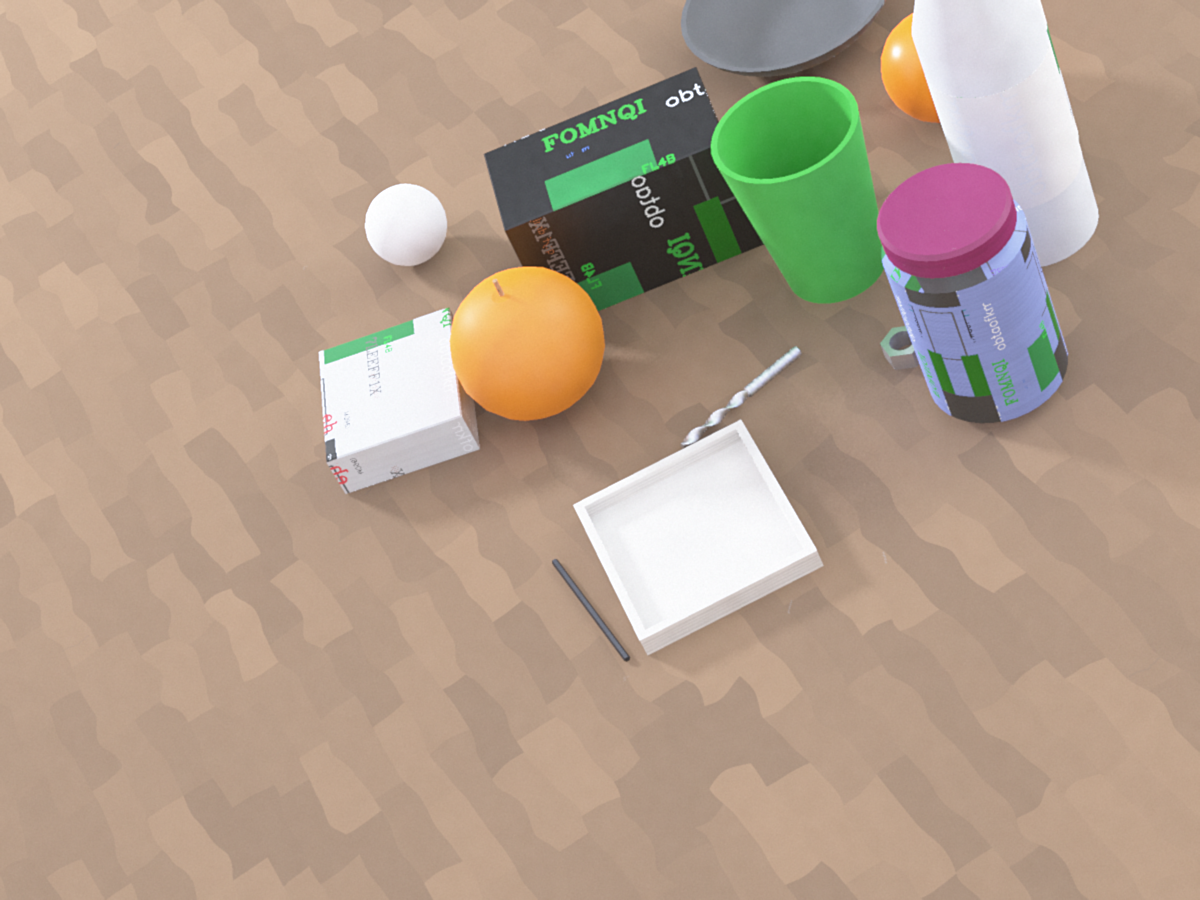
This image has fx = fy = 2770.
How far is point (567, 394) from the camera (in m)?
1.38
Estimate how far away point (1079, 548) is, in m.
1.24
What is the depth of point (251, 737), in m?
1.33
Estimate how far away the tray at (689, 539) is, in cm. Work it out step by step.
Physical size ≈ 9.1 cm
Endpoints: (610, 580), (782, 492)
Size in the image = √((782 - 610)² + (580 - 492)²) = 193 px
Distance from the camera = focal length · physical size / size in the image = 2770 · 9.1 / 193 = 130.6 cm
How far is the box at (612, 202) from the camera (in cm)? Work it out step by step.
Physical size ≈ 11.1 cm
Endpoints: (511, 243), (714, 162)
Size in the image = √((714 - 511)² + (243 - 162)²) = 219 px
Distance from the camera = focal length · physical size / size in the image = 2770 · 11.1 / 219 = 140.4 cm
